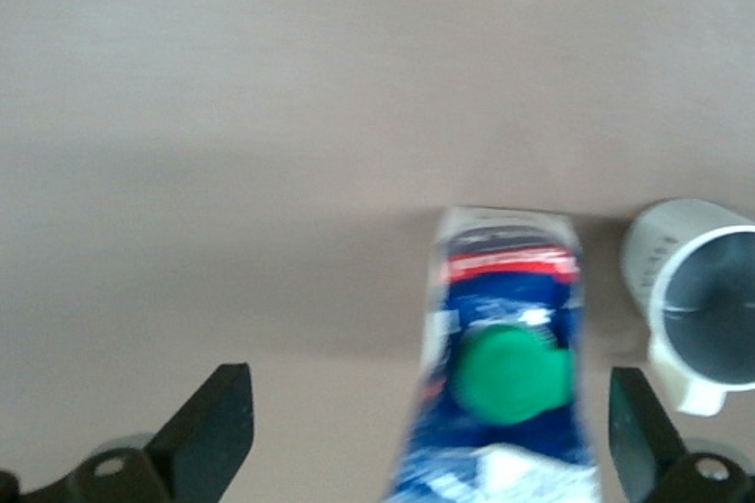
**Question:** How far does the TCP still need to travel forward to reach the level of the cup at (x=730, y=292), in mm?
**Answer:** Roughly 204mm

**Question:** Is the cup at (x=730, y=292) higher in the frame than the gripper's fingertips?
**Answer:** Yes

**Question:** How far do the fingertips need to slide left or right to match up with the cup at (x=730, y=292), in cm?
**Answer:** 17.0cm right

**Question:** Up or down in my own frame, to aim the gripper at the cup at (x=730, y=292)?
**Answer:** Down

